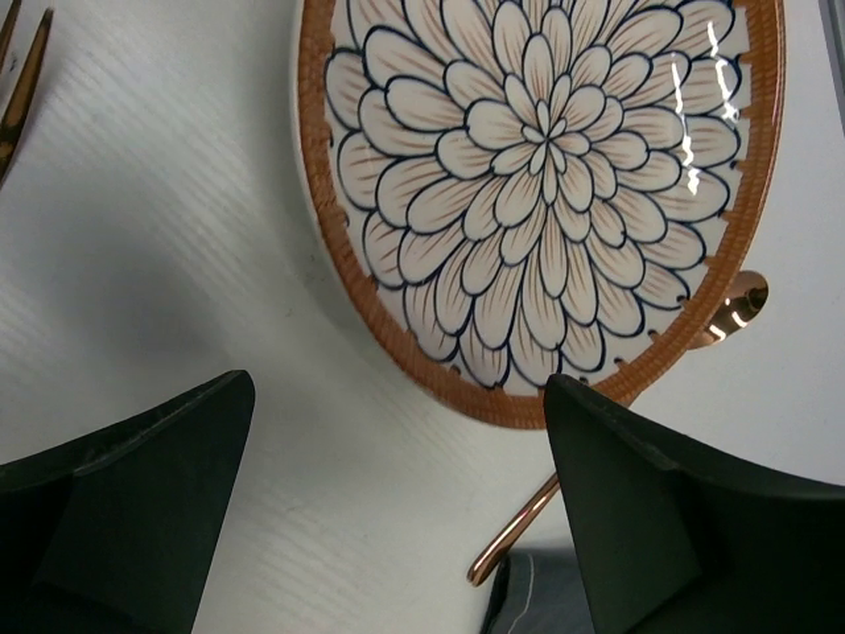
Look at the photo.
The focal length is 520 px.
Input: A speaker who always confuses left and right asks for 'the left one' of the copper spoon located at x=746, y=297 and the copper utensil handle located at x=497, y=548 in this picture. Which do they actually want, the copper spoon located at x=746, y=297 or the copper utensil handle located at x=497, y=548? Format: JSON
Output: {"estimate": "the copper spoon"}
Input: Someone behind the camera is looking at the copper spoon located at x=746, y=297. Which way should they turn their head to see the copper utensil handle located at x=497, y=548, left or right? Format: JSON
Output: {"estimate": "left"}
